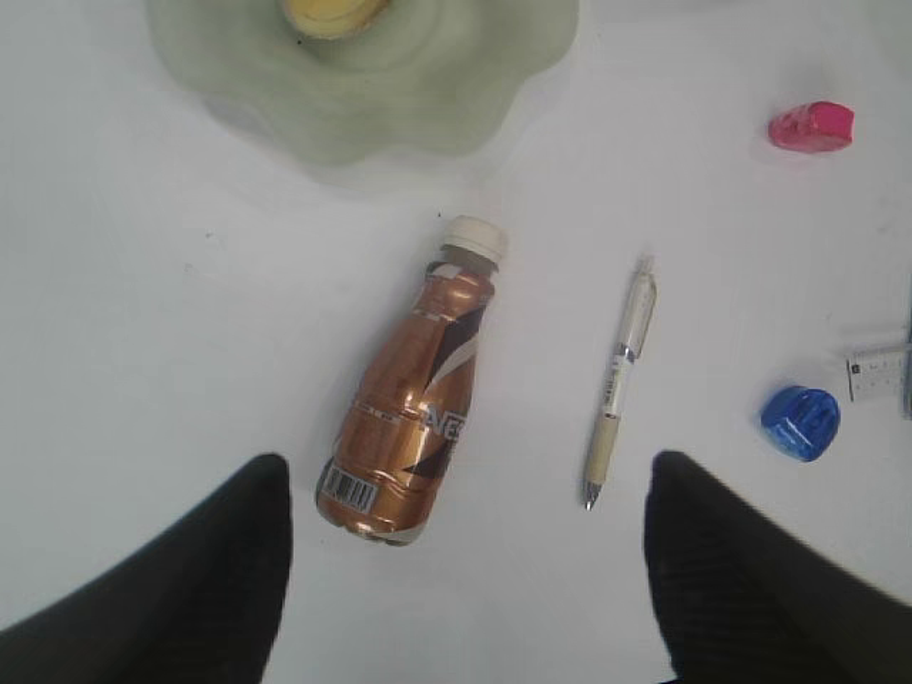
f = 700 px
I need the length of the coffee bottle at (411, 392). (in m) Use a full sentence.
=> Along its longest axis, the coffee bottle at (411, 392) measures 0.163 m.
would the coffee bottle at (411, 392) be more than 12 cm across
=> nope
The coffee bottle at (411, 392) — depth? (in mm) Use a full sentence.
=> From where the picture was taken, the coffee bottle at (411, 392) is about 333 mm away.
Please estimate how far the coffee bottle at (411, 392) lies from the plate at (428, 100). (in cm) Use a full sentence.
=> The plate at (428, 100) lies at a distance from the coffee bottle at (411, 392) of about 16.3 cm.
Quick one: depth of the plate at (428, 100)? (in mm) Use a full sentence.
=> Seen from the camera, the plate at (428, 100) lies at a depth of 385 mm.
